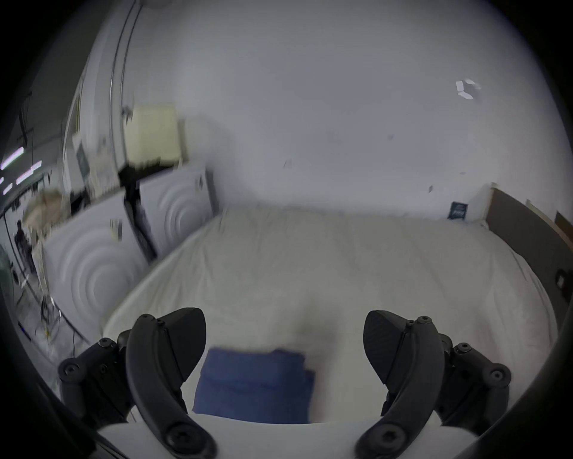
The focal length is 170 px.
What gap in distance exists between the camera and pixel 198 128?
3.588 ft

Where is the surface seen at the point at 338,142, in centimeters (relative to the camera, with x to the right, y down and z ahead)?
(31.4, -53.3, 91.1)

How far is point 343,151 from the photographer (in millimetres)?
930

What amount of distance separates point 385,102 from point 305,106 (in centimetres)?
49.0

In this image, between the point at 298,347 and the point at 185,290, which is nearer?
the point at 298,347

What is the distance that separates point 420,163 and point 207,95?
1.570 meters

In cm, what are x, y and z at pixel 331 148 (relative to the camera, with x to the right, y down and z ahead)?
(27.1, -50.0, 94.5)

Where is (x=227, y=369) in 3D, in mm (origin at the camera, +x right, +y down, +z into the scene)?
(-124, 289, 262)

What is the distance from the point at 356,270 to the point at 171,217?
0.999 metres

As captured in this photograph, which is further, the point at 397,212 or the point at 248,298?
the point at 397,212

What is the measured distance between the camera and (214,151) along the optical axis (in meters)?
1.161

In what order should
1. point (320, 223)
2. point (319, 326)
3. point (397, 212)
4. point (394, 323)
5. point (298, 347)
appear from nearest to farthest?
point (394, 323) < point (298, 347) < point (319, 326) < point (320, 223) < point (397, 212)

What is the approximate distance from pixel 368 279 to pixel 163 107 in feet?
5.207

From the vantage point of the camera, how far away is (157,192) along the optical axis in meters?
0.740

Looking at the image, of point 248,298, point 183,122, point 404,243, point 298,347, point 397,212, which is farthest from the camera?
point 183,122

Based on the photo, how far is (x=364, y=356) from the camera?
0.292 m

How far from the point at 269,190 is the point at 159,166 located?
0.774 metres

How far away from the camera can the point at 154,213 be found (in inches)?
29.01

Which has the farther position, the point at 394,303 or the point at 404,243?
the point at 404,243

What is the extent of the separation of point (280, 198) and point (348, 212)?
0.483m

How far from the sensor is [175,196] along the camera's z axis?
0.872 metres

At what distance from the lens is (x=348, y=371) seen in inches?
10.59

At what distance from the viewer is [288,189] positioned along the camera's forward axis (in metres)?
1.151
